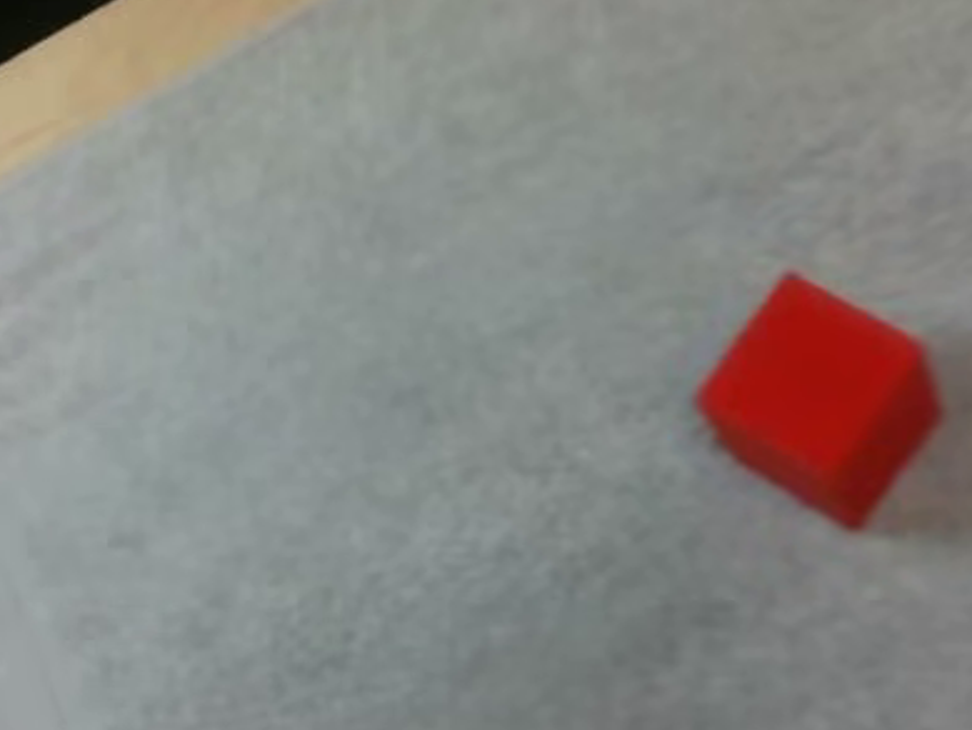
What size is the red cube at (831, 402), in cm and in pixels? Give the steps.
Physical span: about 4.9 cm
Edge pixels: (740, 338), (907, 456)
Span in the image = sqrt((907 - 740)^2 + (456 - 338)^2) = 204 px
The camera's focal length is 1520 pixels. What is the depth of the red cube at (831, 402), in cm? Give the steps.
Depth = focal length * physical span / span in the image = 1520 * 4.9 / 204 = 36.5 cm
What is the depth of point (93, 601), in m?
0.440
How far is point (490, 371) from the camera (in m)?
0.417
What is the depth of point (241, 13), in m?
0.493
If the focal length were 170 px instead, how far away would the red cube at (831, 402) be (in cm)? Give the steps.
Depth = focal length * physical span / span in the image = 170 * 4.9 / 204 = 4.1 cm
